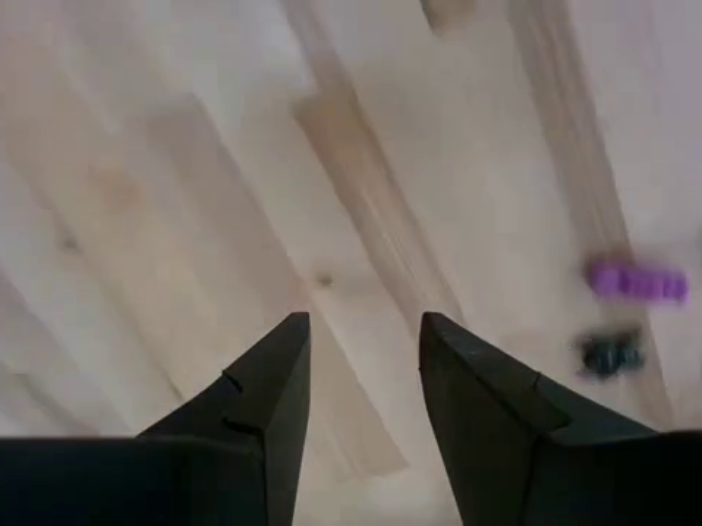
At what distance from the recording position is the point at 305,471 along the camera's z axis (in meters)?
0.267

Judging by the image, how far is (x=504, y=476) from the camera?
0.070 metres

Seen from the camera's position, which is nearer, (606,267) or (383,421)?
(606,267)

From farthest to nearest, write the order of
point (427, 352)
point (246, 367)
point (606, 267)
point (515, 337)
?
point (515, 337) → point (606, 267) → point (427, 352) → point (246, 367)

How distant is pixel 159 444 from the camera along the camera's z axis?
3.4cm

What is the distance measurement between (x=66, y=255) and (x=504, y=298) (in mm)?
199

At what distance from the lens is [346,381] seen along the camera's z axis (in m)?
0.236

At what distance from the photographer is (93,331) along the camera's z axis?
0.234m

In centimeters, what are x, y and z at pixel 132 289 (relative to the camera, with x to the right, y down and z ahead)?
(-10.3, 1.2, 22.1)

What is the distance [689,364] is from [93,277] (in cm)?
27.5

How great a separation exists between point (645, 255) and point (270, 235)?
154 millimetres

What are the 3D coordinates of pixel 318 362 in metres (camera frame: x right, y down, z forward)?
(-0.016, 0.048, 0.233)

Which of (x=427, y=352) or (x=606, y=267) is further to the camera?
(x=606, y=267)

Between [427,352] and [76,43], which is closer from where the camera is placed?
[427,352]

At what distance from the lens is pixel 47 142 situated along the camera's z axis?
19.1cm

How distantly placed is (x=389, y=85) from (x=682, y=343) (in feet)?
0.555

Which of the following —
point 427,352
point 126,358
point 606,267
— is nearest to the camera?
point 427,352

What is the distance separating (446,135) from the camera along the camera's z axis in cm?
18.1

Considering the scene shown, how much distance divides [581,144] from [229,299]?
0.522 feet

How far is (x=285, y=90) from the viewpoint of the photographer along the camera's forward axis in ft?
0.580

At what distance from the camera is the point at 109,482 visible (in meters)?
0.035

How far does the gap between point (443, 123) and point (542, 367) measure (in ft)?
0.401

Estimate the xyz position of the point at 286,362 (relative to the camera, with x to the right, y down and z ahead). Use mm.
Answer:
(-11, 16, 78)
